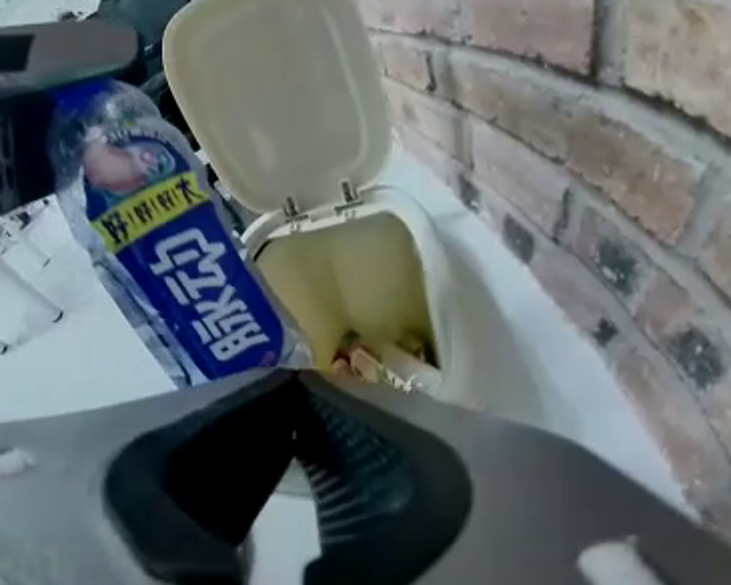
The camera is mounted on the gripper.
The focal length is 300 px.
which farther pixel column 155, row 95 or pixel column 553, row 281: Pixel column 155, row 95
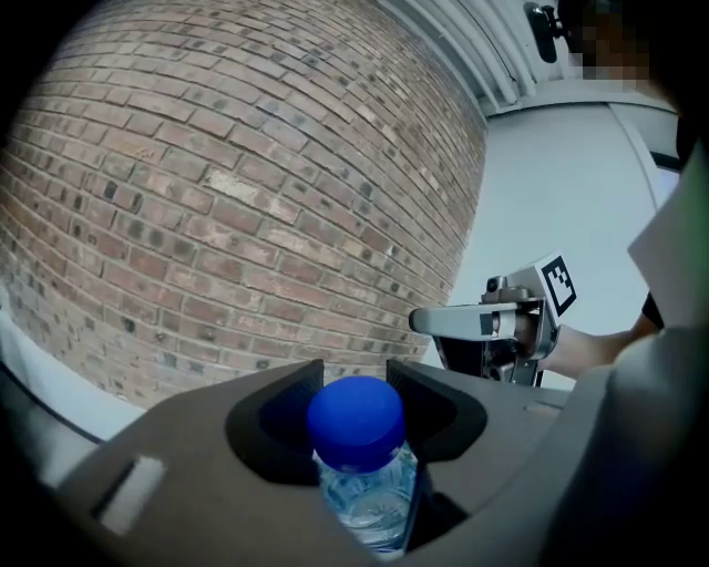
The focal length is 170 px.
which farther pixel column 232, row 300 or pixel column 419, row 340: Pixel column 419, row 340
